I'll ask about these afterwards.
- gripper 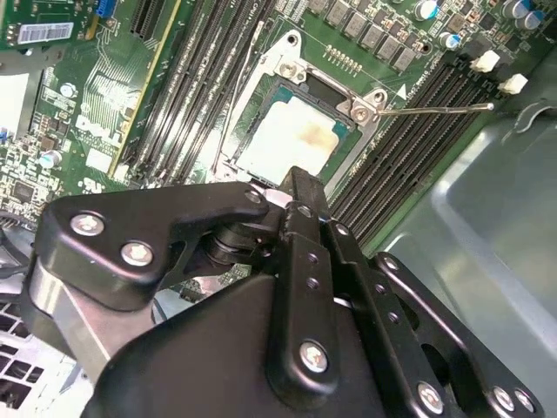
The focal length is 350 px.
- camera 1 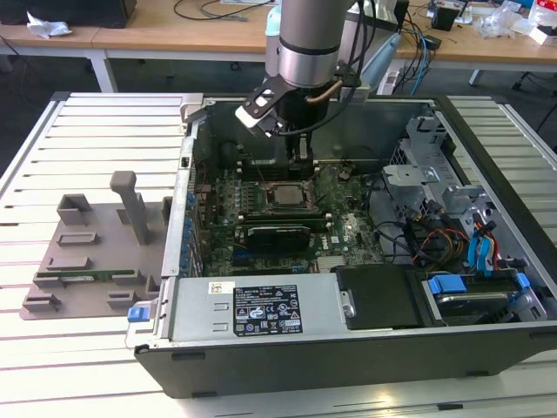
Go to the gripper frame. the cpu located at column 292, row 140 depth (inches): 7.7
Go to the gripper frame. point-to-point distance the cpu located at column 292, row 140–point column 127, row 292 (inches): 5.8
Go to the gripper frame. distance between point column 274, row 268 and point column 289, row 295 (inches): 0.8
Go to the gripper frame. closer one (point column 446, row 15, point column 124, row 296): point column 124, row 296
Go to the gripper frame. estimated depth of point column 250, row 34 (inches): 6.9
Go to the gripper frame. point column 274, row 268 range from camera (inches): 3.7
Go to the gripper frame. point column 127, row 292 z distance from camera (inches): 2.6
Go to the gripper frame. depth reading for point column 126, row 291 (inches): 2.6
